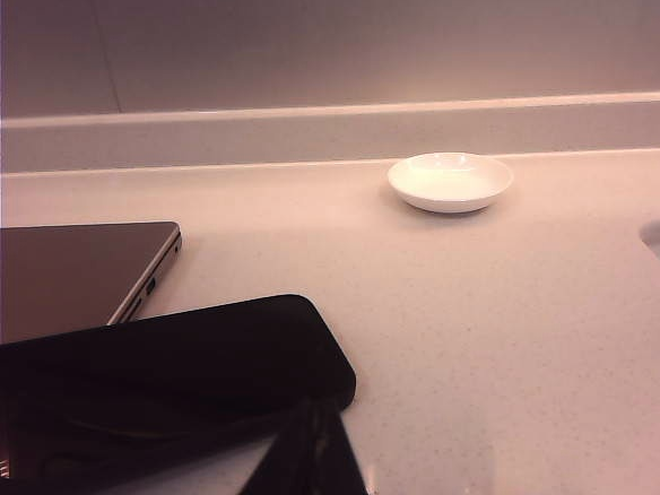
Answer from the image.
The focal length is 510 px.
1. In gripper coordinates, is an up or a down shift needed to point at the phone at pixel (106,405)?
In gripper coordinates, the vertical direction toward the phone at pixel (106,405) is down.
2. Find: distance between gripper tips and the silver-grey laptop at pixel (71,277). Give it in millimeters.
The separation between the fingertips and the silver-grey laptop at pixel (71,277) measures 271 millimeters.
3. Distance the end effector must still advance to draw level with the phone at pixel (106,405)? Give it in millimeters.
The axial distance from the jaws to the phone at pixel (106,405) is 80 millimeters.
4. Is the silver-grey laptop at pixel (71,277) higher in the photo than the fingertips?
Yes.
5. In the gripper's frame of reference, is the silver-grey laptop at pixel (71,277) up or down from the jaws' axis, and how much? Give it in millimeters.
For the arm to point straight at the silver-grey laptop at pixel (71,277), its up/down shift in the gripper's own frame is 107 millimeters down.
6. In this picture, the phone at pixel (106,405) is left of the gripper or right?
The phone at pixel (106,405) lies to the gripper's left.
